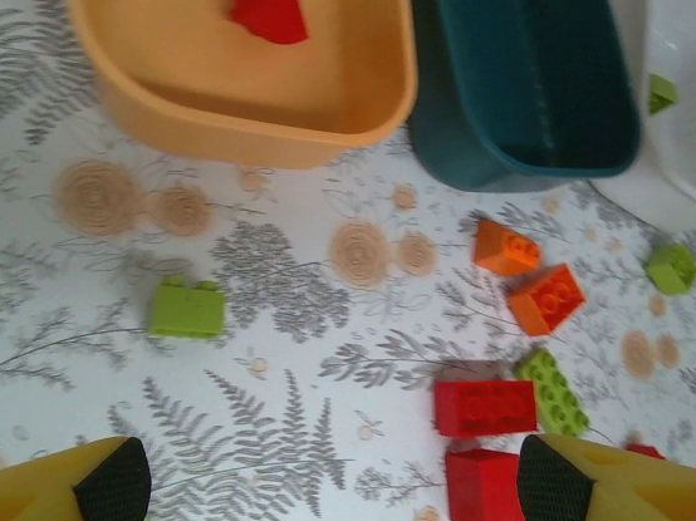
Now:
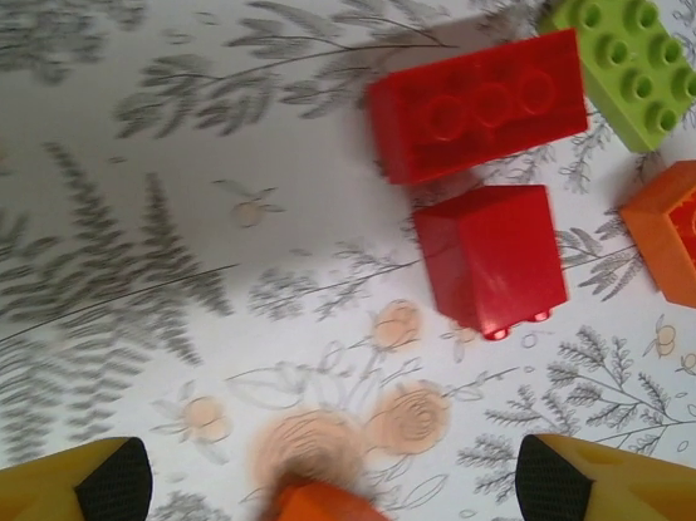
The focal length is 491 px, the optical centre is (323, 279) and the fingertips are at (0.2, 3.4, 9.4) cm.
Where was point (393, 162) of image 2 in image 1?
[445, 424]
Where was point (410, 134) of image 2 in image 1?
[459, 412]
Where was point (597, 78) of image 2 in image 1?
[540, 405]
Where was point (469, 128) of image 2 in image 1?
[485, 416]
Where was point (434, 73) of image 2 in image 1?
[472, 385]
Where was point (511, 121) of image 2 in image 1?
[504, 417]
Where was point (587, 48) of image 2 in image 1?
[536, 390]
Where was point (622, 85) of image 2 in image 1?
[551, 412]
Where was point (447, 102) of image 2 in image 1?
[477, 401]
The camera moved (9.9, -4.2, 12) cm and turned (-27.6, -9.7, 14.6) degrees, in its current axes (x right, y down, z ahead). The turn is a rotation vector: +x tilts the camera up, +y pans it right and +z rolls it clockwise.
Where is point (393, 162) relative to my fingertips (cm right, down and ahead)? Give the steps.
Match in image 1: (445, 424)
Lens distortion: small
With the camera's turn undone = (445, 424) rotated by (27.6, 9.7, -14.6) degrees = (541, 137)
Parallax in x = 541 - 393 = 148 px
Pixels from centre = 541 - 323 = 218 px
Depth = (focal length × move right - pixels from centre × move ahead) / parallax = (491 × 9.9 - 218 × 12) / 148 = (4860.9 - 2616) / 148 = 2244.9 / 148 = 15.2 cm
Right of the camera = (x - centre x) × depth / focal length = (393 - 323) × 15.2 / 491 = 2.2 cm
Down from the camera = (y - centre y) × depth / focal length = (162 - 279) × 15.2 / 491 = -3.6 cm
Offset = (right, down, depth) - fingertips = (2.2, -3.6, 15.2) - (0.2, 3.4, 9.4) = (2.0, -7.0, 5.8) cm
Between the fingers? no
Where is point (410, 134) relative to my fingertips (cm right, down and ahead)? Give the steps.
Match in image 1: (459, 412)
Lens distortion: small
With the camera's turn undone = (459, 412) rotated by (27.6, 9.7, -14.6) degrees = (556, 120)
Parallax in x = 556 - 410 = 146 px
Pixels from centre = 556 - 323 = 233 px
Depth = (focal length × move right - pixels from centre × move ahead) / parallax = (491 × 9.9 - 233 × 12) / 146 = (4860.9 - 2796) / 146 = 2064.9 / 146 = 14.1 cm
Right of the camera = (x - centre x) × depth / focal length = (410 - 323) × 14.1 / 491 = 2.5 cm
Down from the camera = (y - centre y) × depth / focal length = (134 - 279) × 14.1 / 491 = -4.2 cm
Offset = (right, down, depth) - fingertips = (2.5, -4.2, 14.1) - (0.2, 3.4, 9.4) = (2.3, -7.6, 4.7) cm
Between the fingers? no
